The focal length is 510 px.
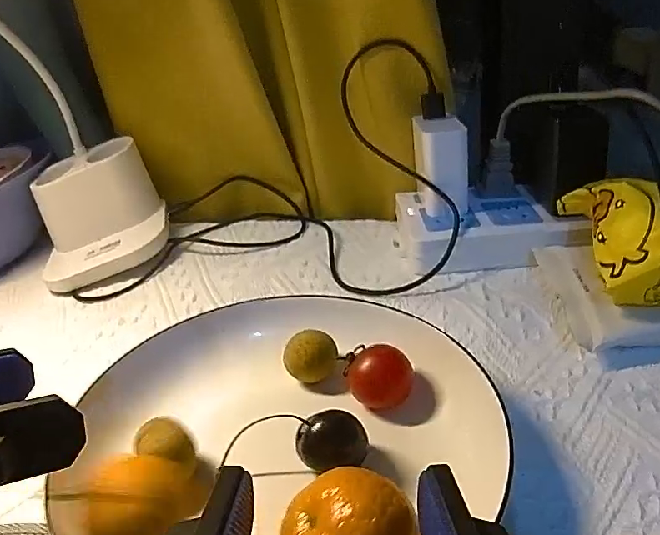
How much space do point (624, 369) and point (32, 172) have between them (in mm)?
425

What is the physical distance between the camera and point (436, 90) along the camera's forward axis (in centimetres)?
31.3

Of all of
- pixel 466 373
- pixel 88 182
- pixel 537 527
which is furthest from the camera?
pixel 88 182

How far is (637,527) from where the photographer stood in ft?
0.495

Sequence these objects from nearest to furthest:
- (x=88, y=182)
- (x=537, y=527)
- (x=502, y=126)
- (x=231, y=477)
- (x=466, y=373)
(x=231, y=477) → (x=537, y=527) → (x=466, y=373) → (x=502, y=126) → (x=88, y=182)

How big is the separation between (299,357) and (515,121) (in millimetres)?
205

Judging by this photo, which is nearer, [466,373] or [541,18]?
[466,373]

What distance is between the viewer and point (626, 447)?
183mm

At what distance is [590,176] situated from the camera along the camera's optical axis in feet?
0.943

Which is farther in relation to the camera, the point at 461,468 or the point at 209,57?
the point at 209,57

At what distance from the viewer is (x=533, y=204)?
323mm

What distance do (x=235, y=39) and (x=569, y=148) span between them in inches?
8.57

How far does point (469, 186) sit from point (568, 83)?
119 millimetres

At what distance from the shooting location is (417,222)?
32.0 centimetres

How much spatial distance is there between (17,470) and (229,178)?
0.325 meters

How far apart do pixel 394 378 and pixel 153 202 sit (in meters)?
0.266

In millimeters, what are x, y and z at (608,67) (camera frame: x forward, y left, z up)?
(344, -216, 166)

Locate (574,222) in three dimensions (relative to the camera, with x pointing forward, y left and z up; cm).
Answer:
(29.8, -15.3, 3.2)

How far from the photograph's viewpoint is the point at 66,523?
0.486ft

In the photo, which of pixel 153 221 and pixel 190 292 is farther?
pixel 153 221

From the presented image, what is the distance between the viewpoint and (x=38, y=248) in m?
0.408

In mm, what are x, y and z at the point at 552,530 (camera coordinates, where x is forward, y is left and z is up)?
(158, -83, -94)

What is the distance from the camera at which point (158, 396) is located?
225mm
